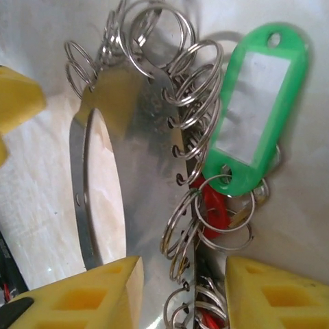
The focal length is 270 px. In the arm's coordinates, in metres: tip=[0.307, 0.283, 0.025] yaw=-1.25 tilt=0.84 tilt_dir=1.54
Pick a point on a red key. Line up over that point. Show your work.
Red key: pixel (212, 206)
Where the gripper would land: (193, 264)
Offset right in the image ≈ 0.006 m
Offset up in the image ≈ 0.023 m
Image right, in the arm's axes = (cos(yaw), sin(yaw)) = (cos(-1.25), sin(-1.25)) = (0.315, -0.949)
Image up, in the arm's axes = (-sin(yaw), cos(yaw)) = (0.949, 0.315)
Move = offset right × image right + offset up × image up = 0.006 × (0.315, -0.949) + 0.023 × (0.949, 0.315) = (0.024, 0.002) m
Target = tip + move = (0.307, 0.283) + (0.024, 0.002) = (0.331, 0.285) m
Length of the move = √(0.024² + 0.002²) = 0.024 m
Lined up before the move (within 0.02 m)? 0.024 ≥ 0.02, so no
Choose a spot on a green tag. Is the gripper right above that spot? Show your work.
Green tag: pixel (251, 110)
Where the gripper would land: (193, 264)
Offset right in the image ≈ 0.019 m
Offset up in the image ≈ 0.054 m
Image right, in the arm's axes = (cos(yaw), sin(yaw)) = (cos(-1.25), sin(-1.25)) = (0.315, -0.949)
Image up, in the arm's axes = (-sin(yaw), cos(yaw)) = (0.949, 0.315)
Move = offset right × image right + offset up × image up = 0.019 × (0.315, -0.949) + 0.054 × (0.949, 0.315) = (0.057, -0.001) m
Target = tip + move = (0.307, 0.283) + (0.057, -0.001) = (0.364, 0.282) m
Length of the move = √(0.057² + (-0.001)²) = 0.057 m
Lined up (within 0.02 m)? 0.057 ≥ 0.02, so no
